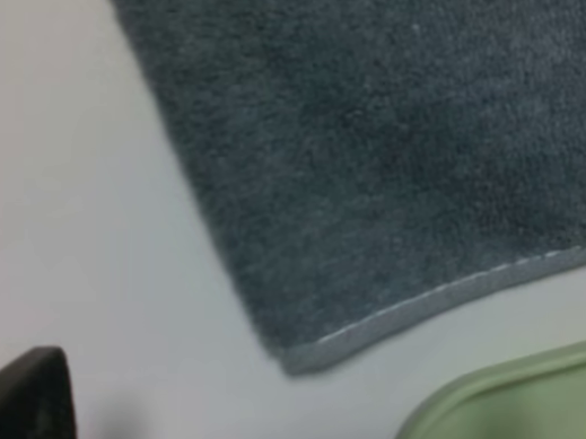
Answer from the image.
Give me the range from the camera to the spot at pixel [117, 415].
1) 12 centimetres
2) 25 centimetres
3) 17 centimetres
3) 17 centimetres
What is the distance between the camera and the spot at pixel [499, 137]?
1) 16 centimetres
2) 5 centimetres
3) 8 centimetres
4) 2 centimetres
1) 16 centimetres
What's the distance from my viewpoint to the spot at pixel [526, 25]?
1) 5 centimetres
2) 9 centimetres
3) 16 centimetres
3) 16 centimetres
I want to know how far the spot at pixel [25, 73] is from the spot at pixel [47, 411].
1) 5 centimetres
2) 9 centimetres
2) 9 centimetres
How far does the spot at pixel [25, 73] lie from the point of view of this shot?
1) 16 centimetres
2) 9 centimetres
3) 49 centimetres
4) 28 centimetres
1) 16 centimetres
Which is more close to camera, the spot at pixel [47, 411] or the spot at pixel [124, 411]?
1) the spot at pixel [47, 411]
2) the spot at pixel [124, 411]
1) the spot at pixel [47, 411]
